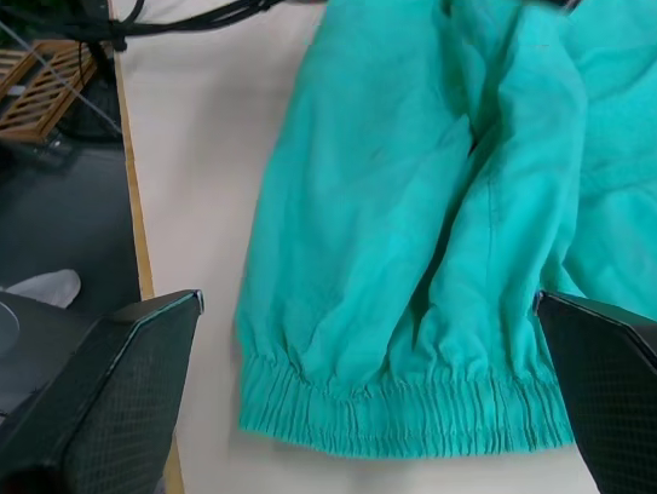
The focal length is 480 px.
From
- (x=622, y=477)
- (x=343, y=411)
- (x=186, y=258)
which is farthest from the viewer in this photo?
(x=186, y=258)

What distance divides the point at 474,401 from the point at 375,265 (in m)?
0.060

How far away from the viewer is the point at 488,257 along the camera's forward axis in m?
0.181

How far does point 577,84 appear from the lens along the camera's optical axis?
8.62 inches

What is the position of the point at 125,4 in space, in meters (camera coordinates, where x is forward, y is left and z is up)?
(0.358, 0.150, 0.179)

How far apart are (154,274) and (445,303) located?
5.28 inches

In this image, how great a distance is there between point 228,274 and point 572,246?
0.498 feet

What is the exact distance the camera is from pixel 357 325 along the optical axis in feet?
0.578

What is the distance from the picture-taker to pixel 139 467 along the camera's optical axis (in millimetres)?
72

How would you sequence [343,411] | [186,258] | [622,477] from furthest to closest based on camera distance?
[186,258] → [343,411] → [622,477]

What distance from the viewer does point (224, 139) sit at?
0.933 feet

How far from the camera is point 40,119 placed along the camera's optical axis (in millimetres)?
1152

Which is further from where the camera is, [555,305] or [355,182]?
[355,182]

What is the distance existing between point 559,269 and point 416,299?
0.057 meters

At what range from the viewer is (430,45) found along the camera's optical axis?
28.3 cm

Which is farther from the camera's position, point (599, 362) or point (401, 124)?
point (401, 124)

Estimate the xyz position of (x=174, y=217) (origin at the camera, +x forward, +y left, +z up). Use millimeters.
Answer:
(248, 79, 15)

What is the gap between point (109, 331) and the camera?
2.88 inches

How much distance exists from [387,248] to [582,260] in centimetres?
8.2

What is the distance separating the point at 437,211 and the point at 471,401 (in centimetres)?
8.0

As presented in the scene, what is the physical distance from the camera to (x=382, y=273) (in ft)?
0.601

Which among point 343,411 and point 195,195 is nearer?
point 343,411

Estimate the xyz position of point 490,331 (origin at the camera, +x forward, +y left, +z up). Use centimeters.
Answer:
(17.3, -6.0, -3.1)
